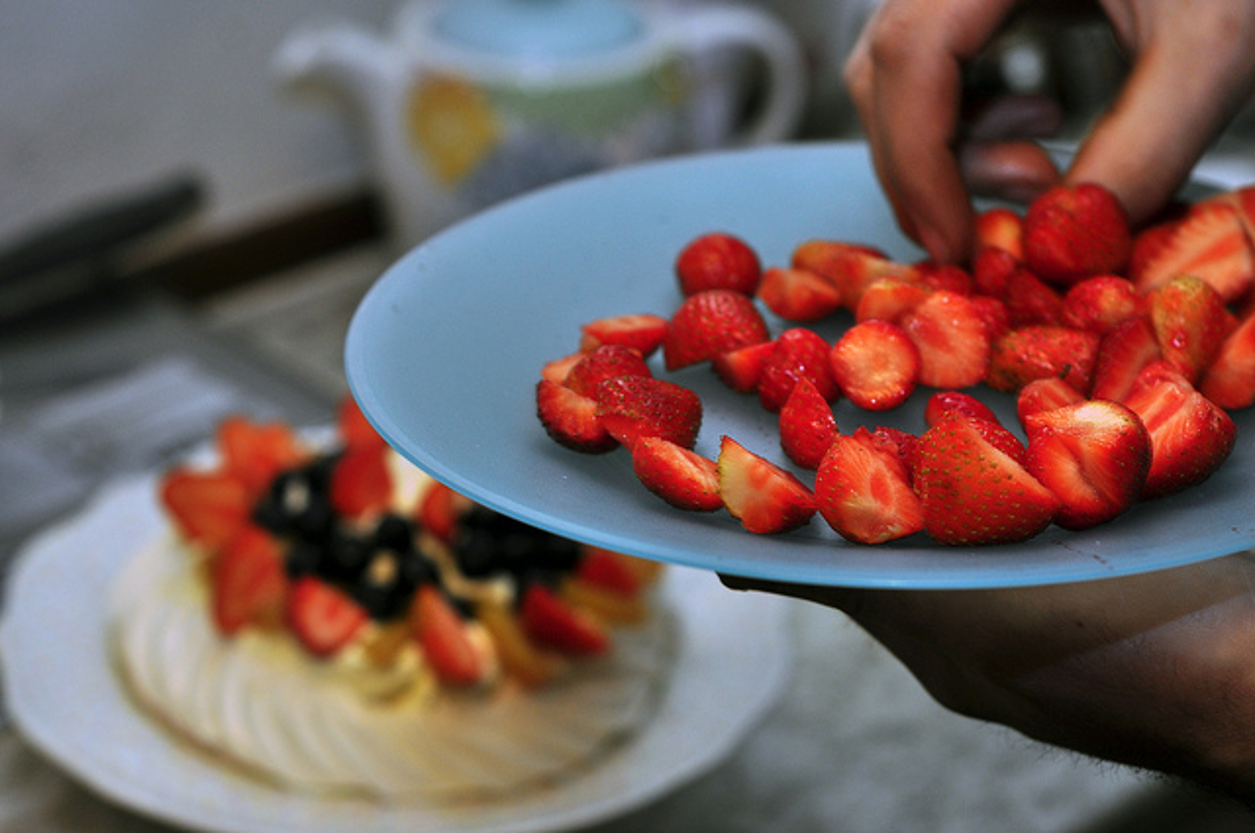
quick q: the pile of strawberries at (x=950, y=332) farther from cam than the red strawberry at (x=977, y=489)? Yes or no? yes
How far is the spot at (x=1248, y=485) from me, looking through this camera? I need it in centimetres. 42.3 cm
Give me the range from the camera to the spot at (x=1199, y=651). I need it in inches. 17.9 in
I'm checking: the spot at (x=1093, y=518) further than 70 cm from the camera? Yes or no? no
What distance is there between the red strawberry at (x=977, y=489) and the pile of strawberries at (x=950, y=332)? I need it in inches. 3.2 in
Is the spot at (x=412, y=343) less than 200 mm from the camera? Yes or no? no
